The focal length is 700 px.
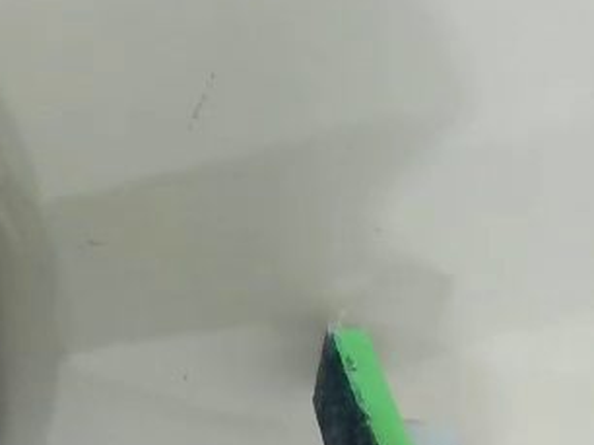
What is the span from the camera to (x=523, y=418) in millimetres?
181

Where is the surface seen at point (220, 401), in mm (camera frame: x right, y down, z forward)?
(-17, 41, 158)

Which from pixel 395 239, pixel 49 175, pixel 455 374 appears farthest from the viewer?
pixel 455 374

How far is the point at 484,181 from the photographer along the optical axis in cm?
14.5

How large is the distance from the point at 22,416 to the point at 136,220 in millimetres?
58

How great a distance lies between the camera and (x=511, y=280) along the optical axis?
0.159 m

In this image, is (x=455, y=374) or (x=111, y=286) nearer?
(x=111, y=286)

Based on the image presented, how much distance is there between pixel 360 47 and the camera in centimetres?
12.7

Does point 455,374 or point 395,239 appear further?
point 455,374

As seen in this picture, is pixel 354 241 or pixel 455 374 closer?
pixel 354 241

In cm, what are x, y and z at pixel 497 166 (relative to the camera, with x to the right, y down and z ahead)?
(4.2, -1.1, 14.4)

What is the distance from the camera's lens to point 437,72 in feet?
0.435

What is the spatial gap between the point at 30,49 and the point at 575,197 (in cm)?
11.9

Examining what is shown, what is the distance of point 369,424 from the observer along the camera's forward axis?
11.4cm

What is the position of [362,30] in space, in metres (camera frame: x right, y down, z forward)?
(0.012, -0.035, 0.126)

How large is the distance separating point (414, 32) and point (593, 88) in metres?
0.044

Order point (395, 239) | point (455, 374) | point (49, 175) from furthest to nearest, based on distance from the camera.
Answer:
point (455, 374) > point (395, 239) > point (49, 175)

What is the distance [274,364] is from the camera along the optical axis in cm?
15.6

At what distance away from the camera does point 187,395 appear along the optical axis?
15.5cm

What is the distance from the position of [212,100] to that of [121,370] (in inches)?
2.50

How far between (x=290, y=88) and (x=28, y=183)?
0.053 metres

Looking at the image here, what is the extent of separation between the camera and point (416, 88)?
13.3 centimetres

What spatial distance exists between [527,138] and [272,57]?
0.057 metres
